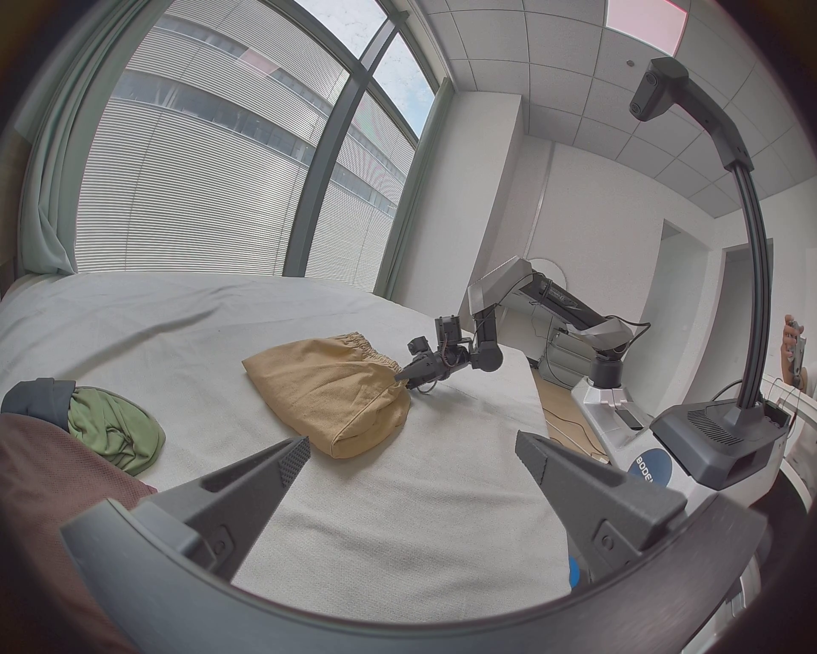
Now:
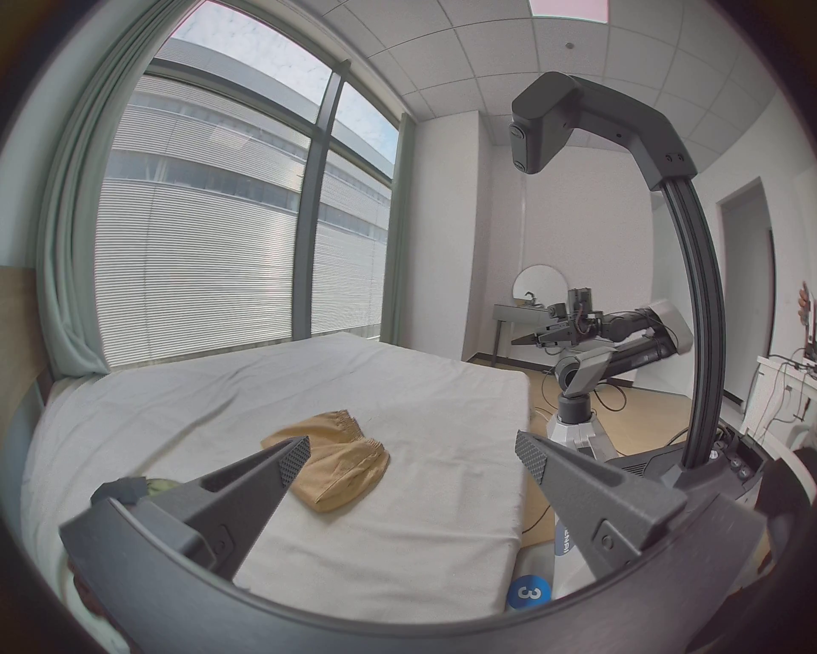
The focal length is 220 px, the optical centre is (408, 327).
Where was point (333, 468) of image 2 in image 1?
[353, 396]
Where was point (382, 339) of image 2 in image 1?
[379, 295]
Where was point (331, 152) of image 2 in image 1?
[366, 95]
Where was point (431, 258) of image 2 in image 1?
[441, 226]
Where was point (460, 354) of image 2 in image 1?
hidden
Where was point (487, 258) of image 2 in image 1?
[494, 241]
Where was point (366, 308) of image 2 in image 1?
[364, 263]
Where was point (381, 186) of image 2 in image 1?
[405, 143]
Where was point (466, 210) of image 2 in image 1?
[487, 186]
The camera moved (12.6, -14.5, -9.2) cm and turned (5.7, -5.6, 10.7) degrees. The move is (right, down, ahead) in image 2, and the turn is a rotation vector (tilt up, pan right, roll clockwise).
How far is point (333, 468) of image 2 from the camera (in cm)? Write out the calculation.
Same point in image 1: (353, 396)
Lens distortion: too large to triangulate
Depth by eye ≈ 38.3 cm
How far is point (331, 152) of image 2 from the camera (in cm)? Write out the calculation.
Same point in image 1: (366, 95)
Lens distortion: too large to triangulate
Depth by eye ≈ 152.9 cm
